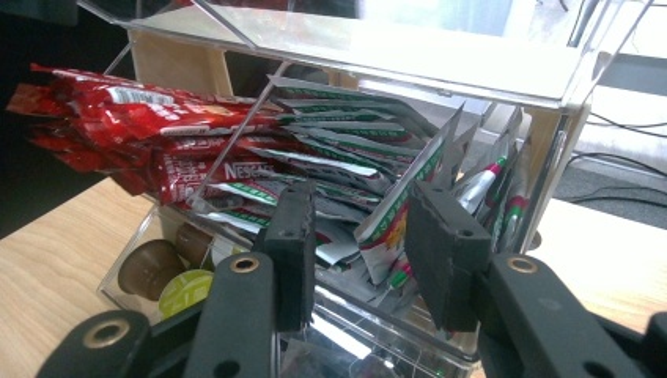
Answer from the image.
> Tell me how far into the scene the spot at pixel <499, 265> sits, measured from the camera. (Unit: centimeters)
Its depth is about 6.9 centimeters.
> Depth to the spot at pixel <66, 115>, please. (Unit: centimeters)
17.8 centimeters from the camera.
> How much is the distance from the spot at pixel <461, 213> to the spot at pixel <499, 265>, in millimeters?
It comes to 16 millimeters.
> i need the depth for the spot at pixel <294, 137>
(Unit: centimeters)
The depth is 18.7 centimeters.
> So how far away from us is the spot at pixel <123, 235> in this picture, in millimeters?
424 millimeters or so.
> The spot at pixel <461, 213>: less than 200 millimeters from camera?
yes
